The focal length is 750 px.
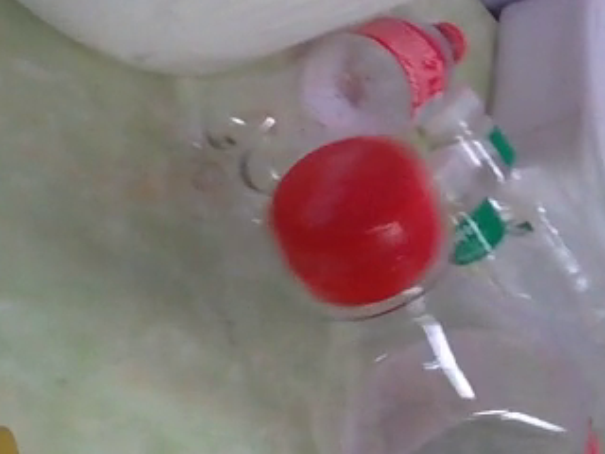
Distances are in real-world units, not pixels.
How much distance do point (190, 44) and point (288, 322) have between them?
131mm

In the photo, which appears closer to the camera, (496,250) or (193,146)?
(193,146)

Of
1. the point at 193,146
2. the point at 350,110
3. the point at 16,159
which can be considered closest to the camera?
the point at 16,159

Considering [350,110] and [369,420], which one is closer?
[369,420]

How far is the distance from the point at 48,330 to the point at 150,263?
0.162 feet

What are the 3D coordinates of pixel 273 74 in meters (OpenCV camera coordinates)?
(-0.014, -0.077, 0.376)

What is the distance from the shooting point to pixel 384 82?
35.7cm

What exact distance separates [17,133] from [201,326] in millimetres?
101

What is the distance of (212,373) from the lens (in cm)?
30.6

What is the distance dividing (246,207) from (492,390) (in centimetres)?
15.6

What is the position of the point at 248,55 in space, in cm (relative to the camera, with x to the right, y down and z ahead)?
(-2.2, -7.2, 31.2)

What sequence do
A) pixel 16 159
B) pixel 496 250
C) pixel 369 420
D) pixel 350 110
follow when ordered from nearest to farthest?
pixel 369 420 → pixel 16 159 → pixel 350 110 → pixel 496 250

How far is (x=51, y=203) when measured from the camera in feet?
0.88

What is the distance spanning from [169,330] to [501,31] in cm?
44.9

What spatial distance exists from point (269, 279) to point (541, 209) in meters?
0.23

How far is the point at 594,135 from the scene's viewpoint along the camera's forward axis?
486 mm

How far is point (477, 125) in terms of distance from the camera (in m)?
0.45

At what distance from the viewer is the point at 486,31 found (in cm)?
60.8

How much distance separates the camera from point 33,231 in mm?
261

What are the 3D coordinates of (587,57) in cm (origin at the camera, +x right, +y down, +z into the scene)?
(21.3, -12.7, 53.2)

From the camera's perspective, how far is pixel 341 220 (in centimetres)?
14.0

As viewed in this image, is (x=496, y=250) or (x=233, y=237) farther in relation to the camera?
(x=496, y=250)

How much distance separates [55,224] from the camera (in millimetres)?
268
